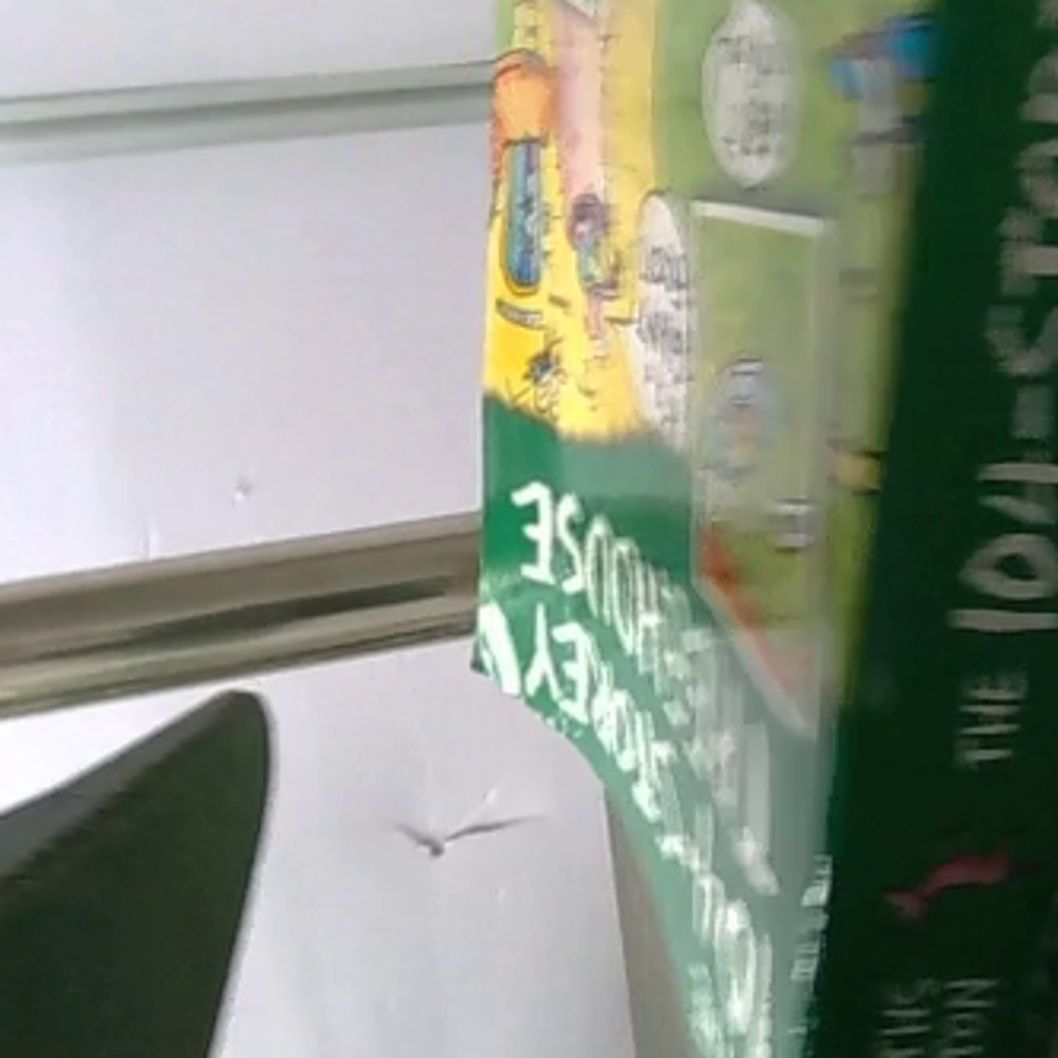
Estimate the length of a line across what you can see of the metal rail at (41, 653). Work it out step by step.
Physical size: about 2.3 cm
Edge pixels: (30, 583), (50, 708)
Size in the image = sqrt((50 - 30)^2 + (708 - 583)^2) = 127 px
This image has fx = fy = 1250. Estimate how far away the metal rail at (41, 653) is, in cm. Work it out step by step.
Depth = focal length * physical size / size in the image = 1250 * 2.3 / 127 = 22.6 cm
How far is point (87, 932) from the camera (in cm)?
9.4
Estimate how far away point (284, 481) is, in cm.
73.9
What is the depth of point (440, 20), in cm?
59.1
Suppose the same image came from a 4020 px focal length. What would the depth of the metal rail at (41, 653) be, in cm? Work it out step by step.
Depth = focal length * physical size / size in the image = 4020 * 2.3 / 127 = 72.8 cm
